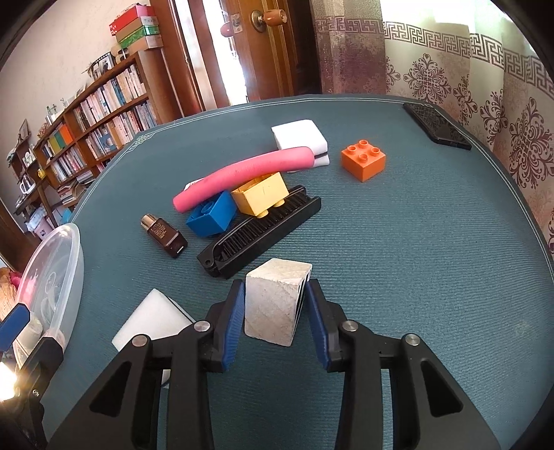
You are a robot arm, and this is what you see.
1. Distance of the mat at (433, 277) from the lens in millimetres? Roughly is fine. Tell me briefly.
The camera is separated from the mat at (433, 277) by 118 mm.
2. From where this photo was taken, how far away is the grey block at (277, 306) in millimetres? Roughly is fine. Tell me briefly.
Relative to the camera, the grey block at (277, 306) sits at a depth of 113 mm.
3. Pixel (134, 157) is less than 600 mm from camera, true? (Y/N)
Y
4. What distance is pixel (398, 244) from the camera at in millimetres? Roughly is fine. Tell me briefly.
Along the camera's viewing axis, pixel (398, 244) is 142 mm out.
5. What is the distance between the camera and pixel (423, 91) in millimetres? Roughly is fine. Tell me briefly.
Pixel (423, 91) lies at roughly 336 mm from the camera.
